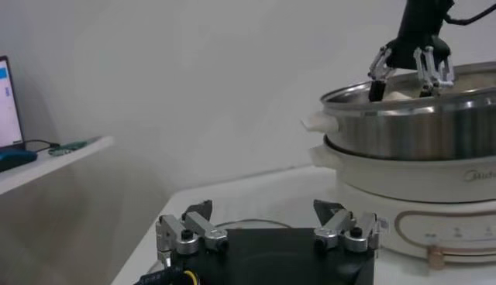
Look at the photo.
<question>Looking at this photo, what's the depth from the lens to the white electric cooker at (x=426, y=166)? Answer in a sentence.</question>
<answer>I'd estimate 11.4 inches.</answer>
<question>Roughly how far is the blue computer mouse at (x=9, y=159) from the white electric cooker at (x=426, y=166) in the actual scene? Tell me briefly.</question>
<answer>About 25.7 inches.</answer>
